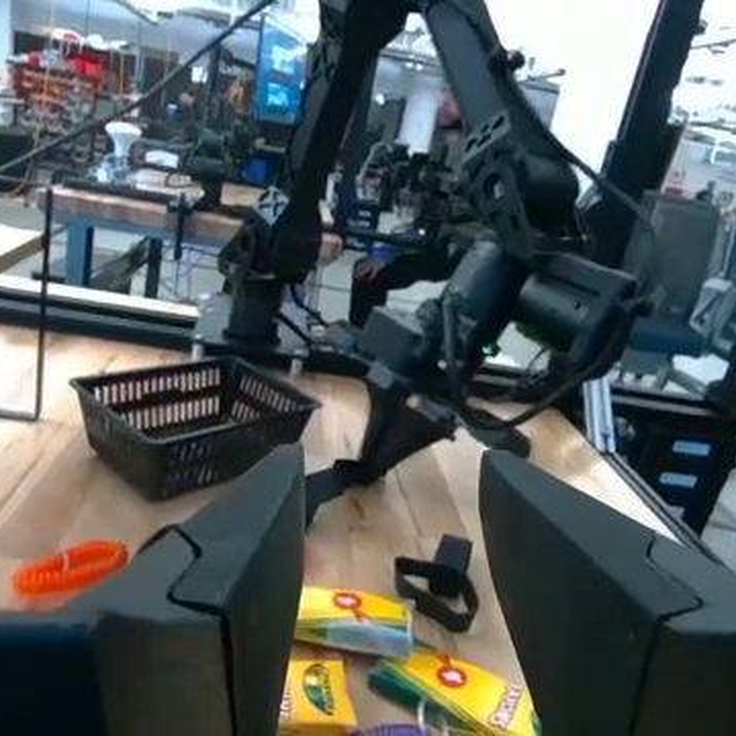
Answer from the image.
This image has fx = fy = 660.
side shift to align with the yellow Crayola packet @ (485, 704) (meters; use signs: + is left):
-0.062
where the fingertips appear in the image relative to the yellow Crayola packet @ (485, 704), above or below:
above
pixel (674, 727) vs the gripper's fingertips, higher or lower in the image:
lower
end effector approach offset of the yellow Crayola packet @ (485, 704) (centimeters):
14.6
